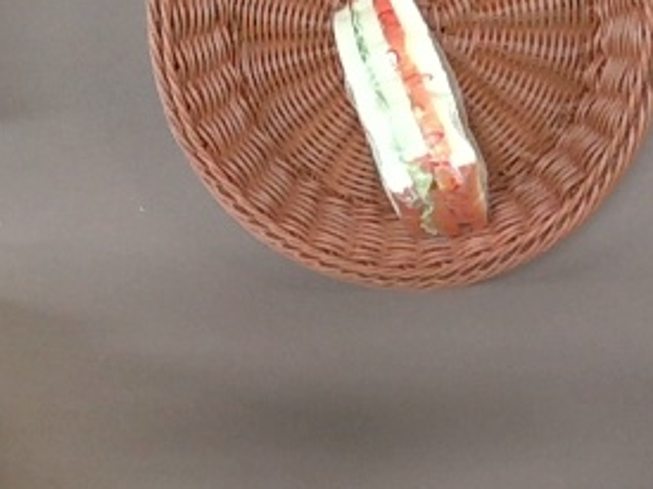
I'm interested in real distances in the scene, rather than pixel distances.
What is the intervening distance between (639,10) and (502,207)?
135 millimetres

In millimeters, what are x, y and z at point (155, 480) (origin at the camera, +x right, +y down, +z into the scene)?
(-128, 177, 684)

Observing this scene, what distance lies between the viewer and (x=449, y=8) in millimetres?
561

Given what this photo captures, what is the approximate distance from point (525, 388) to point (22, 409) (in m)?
0.370

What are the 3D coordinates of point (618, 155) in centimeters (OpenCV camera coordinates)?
(16.5, -5.0, 52.1)

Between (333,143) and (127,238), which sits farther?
(127,238)

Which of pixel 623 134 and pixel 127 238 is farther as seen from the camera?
pixel 127 238

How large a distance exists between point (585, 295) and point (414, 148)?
0.191 m

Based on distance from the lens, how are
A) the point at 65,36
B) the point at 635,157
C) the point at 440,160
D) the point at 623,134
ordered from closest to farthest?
the point at 440,160, the point at 623,134, the point at 635,157, the point at 65,36

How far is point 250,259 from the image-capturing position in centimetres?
63.1

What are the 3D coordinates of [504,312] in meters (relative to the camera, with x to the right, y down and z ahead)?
(0.118, 0.045, 0.605)

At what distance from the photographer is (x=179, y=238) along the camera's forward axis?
25.09 inches

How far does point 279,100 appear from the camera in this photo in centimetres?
59.3

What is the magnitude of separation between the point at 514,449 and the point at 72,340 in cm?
32.3

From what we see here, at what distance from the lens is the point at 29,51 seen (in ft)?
2.061

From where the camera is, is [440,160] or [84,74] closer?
[440,160]

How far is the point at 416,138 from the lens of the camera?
473mm

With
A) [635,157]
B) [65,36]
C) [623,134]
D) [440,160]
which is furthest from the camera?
[65,36]

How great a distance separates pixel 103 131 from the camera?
2.070 feet

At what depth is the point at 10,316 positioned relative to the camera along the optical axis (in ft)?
2.212

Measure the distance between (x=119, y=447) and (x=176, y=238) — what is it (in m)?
0.169

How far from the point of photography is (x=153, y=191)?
633mm

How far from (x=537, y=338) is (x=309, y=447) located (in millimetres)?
181
